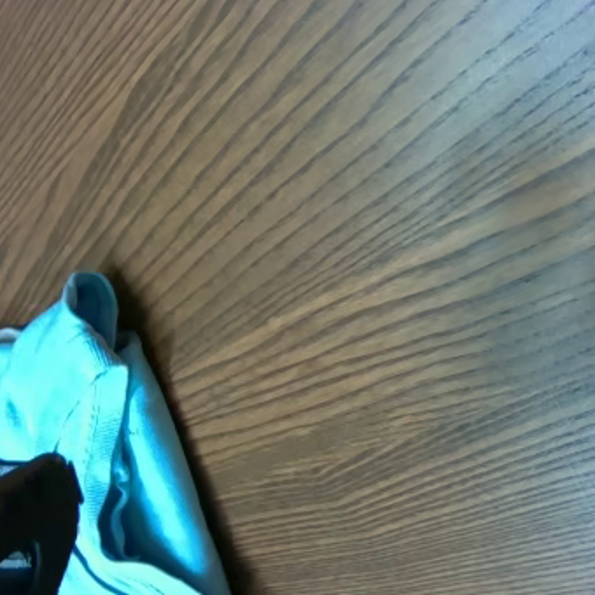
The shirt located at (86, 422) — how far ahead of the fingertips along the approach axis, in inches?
6.2 inches
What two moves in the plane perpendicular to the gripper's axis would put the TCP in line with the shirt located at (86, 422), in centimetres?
Left: 13.0 centimetres, then down: 11.4 centimetres
